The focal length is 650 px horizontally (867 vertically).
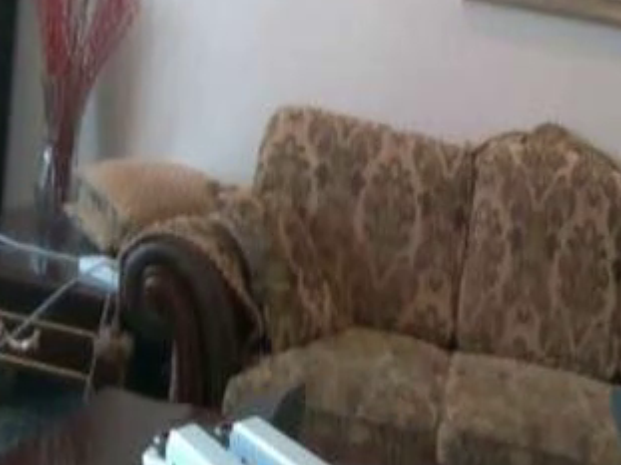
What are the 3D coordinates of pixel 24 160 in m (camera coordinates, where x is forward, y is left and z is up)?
(2.863, 1.136, 0.226)

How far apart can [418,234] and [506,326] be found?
364 millimetres

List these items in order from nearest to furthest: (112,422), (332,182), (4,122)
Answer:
(112,422) < (332,182) < (4,122)

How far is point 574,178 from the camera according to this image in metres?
2.033

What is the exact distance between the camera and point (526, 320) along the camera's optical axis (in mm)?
2014

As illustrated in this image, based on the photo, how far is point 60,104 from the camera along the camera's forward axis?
256.2cm

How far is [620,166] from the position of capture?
2233 mm

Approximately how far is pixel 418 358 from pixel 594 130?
0.998 m

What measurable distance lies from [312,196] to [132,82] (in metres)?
0.931

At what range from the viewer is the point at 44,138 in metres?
2.586

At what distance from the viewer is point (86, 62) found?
2600mm

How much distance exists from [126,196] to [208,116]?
577mm

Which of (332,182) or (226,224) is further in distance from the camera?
(332,182)

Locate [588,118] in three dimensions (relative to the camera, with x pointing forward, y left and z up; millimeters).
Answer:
(2255, -1028, 316)

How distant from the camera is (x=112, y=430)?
113.5cm

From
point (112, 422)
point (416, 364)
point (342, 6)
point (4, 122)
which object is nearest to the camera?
point (112, 422)

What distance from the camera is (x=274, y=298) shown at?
70.61 inches

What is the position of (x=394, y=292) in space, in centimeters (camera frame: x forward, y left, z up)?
(211.4, -28.0, -14.6)

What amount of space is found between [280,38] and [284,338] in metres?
1.084

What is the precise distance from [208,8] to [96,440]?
175.1 centimetres

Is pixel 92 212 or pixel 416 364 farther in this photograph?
pixel 92 212

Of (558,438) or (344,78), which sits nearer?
(558,438)

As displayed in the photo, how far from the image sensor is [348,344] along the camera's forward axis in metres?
1.880
